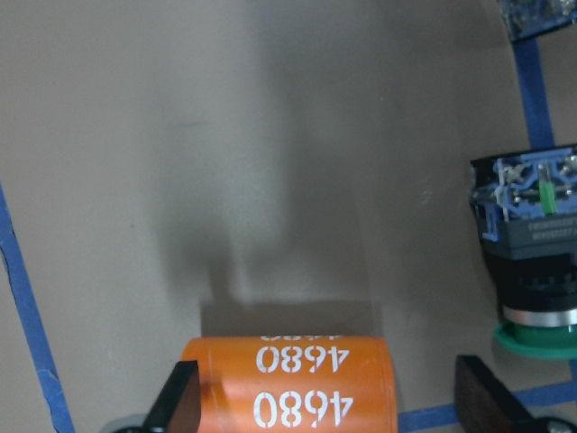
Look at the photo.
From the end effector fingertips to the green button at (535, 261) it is 90 millimetres.
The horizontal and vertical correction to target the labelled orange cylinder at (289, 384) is 13 millimetres left and 1 millimetre down.
